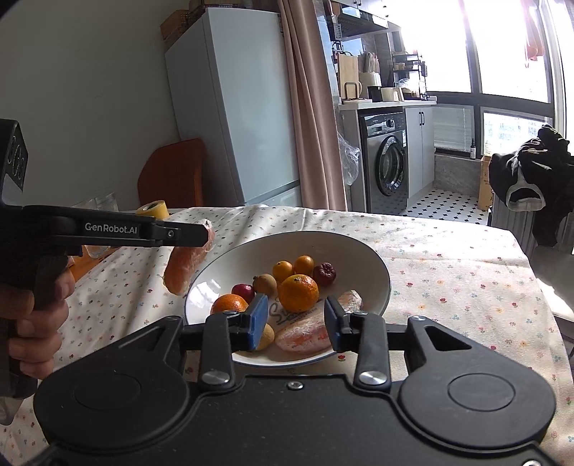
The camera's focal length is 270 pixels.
Camera distance of the plastic-wrapped orange segment at 187,264, in millimetres? Format: JSON Answer: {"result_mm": 200}
Camera distance of the white ceramic bowl at 373,265, in millimetres? Format: JSON Answer: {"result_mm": 269}
Camera distance of the spot at pixel 128,296, in millimetres? Format: JSON Answer: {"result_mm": 335}
Camera distance of the spot at pixel 307,127, in millimetres? Format: JSON Answer: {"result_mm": 1175}
Camera distance of the spot at pixel 199,144, in millimetres? Format: JSON Answer: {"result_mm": 1118}
Camera distance of the spot at pixel 349,63, in millimetres? Format: JSON Answer: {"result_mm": 1407}
Can you estimate how far the white ceramic bowl at 373,265 is from the spot at pixel 349,63, in millimetres? Format: JSON Answer: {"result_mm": 1621}
